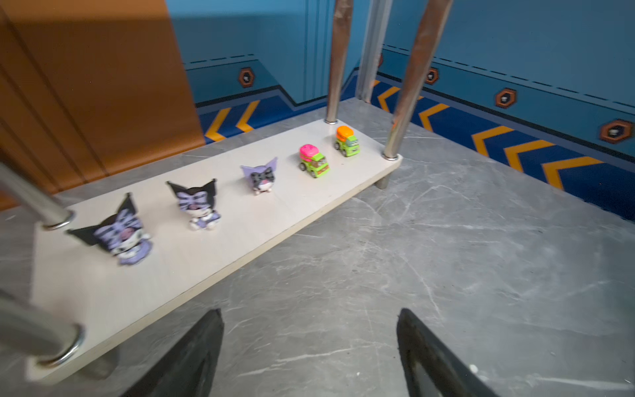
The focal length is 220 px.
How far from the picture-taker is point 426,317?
279 mm

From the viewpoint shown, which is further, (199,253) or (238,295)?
(238,295)

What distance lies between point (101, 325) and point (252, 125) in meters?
0.516

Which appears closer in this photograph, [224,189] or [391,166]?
[224,189]

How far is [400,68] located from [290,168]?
58.8 cm

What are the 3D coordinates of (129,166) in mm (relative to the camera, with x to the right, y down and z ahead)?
(-385, -56, 476)

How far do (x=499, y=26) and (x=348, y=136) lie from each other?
1.560 ft

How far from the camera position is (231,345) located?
0.809 feet

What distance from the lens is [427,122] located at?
0.715m

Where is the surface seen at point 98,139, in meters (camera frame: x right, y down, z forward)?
(-0.400, -0.097, 0.421)

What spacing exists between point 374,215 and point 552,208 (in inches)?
14.34

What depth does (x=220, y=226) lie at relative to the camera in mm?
278

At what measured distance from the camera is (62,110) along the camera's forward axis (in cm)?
37.2

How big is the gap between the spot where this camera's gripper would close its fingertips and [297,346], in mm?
190

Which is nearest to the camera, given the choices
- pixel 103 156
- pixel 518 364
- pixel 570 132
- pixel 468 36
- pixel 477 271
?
pixel 518 364

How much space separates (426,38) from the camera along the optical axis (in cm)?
29.0

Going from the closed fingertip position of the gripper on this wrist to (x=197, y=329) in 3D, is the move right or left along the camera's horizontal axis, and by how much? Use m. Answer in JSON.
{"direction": "left", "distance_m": 0.039}

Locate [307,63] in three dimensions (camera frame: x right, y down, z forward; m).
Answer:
(-0.005, -0.354, 0.641)

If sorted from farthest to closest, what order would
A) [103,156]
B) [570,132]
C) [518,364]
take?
[570,132], [103,156], [518,364]

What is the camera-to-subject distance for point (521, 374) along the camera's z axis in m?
0.243

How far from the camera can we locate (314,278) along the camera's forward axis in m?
0.307

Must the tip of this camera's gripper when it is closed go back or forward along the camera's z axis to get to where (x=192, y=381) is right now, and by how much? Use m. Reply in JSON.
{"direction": "back", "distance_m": 0.020}

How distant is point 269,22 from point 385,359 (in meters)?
0.633

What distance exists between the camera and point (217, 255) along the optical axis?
0.251m

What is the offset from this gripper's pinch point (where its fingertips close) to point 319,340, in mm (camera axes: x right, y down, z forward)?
(12, 105, 160)

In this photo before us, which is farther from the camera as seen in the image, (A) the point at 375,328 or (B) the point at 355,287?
(B) the point at 355,287

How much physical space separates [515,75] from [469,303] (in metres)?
0.535
